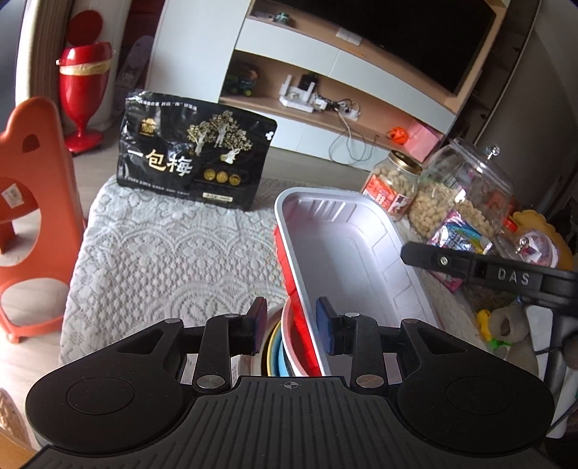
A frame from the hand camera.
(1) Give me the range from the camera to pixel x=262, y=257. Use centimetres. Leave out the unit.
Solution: 39.3
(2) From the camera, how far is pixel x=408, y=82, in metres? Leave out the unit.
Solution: 1.525
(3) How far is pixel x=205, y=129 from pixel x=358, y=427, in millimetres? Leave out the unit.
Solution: 393
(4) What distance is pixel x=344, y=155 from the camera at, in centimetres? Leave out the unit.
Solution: 185.6
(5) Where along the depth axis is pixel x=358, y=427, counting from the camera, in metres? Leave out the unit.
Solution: 0.043
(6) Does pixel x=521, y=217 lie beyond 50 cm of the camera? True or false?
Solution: True.
